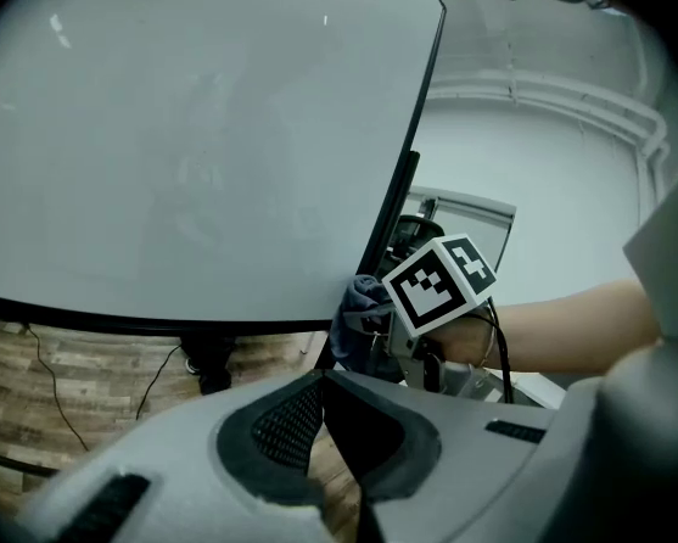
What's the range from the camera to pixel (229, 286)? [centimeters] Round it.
18
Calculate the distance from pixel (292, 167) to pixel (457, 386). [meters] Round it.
0.29
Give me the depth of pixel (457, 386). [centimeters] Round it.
16
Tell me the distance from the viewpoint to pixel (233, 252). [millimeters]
172
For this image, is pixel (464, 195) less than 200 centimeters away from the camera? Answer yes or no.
Yes
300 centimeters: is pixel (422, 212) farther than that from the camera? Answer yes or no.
No
